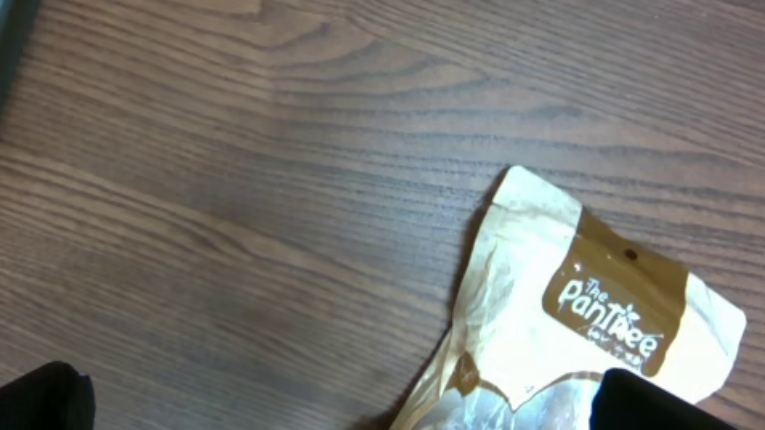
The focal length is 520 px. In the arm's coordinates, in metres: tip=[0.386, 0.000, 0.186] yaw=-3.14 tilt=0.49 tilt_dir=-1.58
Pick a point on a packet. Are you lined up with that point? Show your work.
Packet: at (578, 305)
Where the gripper would land: (329, 282)
Offset right in the image ~ 0.124 m
Offset up in the image ~ -0.007 m
Image right, in the arm's axes = (cos(yaw), sin(yaw)) = (cos(-3.14), sin(-3.14)) = (-1.000, -0.002)
Image up, in the arm's axes = (-sin(yaw), cos(yaw)) = (0.002, -1.000)
Move = offset right * image right + offset up * image up = 0.124 * (-1.000, -0.002) + (-0.007) * (0.002, -1.000) = (-0.124, 0.007) m
Target = tip + move = (0.386, 0.000) + (-0.124, 0.007) = (0.262, 0.007) m
Distance to move = sqrt((-0.124)**2 + 0.007**2) = 0.124 m
Lined up (within 0.02 m)? 0.124 >= 0.02, so no
